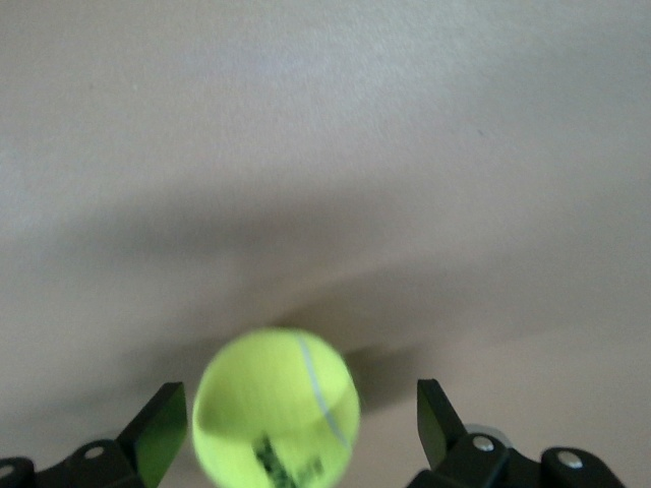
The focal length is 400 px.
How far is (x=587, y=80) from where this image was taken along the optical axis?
16.3cm

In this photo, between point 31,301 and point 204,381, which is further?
point 31,301

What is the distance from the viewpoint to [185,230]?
17.4 cm

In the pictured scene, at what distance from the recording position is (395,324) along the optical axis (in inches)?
7.48

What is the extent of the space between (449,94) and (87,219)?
165 mm

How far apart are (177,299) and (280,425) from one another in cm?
8.3

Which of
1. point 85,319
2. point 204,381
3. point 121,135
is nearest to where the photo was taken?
point 204,381

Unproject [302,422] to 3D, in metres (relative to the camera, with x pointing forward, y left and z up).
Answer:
(0.132, 0.009, -0.060)

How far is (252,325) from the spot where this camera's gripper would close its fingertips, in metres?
0.040

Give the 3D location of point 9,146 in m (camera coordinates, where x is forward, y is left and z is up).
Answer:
(0.163, 0.133, 0.041)

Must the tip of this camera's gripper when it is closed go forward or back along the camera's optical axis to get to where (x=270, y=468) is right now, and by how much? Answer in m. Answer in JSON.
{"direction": "back", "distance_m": 0.035}

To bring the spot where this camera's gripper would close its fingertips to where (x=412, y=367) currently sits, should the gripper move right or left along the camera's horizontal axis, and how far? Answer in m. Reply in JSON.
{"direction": "right", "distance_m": 0.053}

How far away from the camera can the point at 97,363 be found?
0.627 feet

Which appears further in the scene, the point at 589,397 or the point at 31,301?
the point at 589,397

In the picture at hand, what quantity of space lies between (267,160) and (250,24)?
53mm

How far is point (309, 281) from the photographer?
0.182m

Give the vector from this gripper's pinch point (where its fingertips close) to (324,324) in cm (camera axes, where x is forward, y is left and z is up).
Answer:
(2.5, -0.9, 2.2)

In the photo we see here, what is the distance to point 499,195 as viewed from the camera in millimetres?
175

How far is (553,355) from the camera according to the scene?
0.646ft

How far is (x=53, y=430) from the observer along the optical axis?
201 mm

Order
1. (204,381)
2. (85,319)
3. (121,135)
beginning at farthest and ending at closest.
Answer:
(85,319)
(121,135)
(204,381)

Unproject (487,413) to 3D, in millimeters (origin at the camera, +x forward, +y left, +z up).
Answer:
(205, -84, -88)

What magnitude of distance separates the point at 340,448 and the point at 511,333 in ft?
0.348

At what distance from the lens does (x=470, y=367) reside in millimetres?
197

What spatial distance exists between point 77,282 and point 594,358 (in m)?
0.255

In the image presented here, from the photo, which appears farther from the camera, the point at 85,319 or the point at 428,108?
the point at 85,319

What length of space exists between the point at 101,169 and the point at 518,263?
191 millimetres
